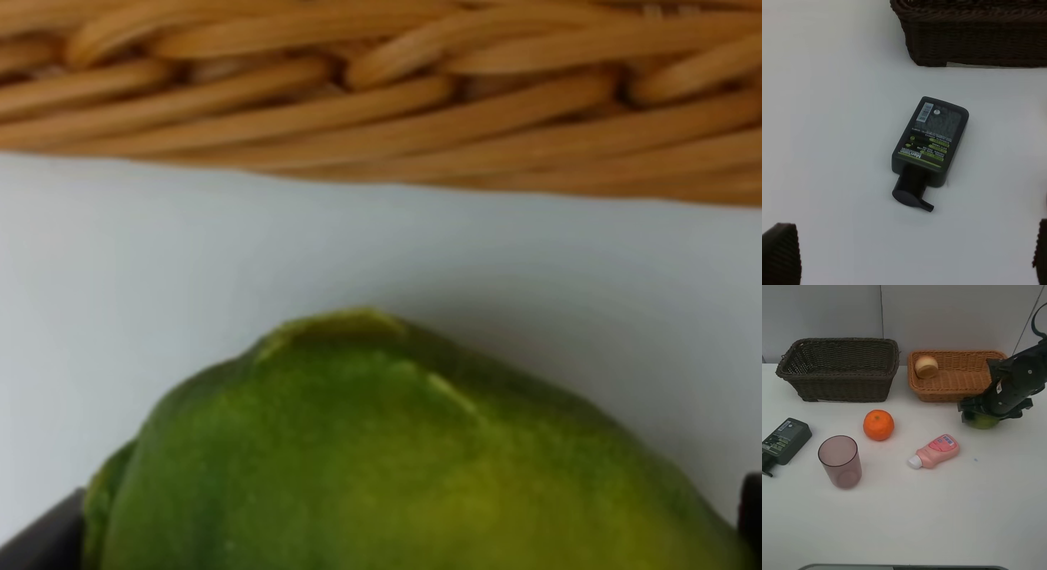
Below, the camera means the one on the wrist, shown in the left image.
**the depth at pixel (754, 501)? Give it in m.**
0.112m.

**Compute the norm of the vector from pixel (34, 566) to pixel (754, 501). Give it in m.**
0.089m.

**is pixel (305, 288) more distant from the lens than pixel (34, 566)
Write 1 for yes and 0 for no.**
1

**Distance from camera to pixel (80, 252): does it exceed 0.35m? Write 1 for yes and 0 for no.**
0

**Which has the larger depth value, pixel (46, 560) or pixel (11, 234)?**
Pixel (11, 234).

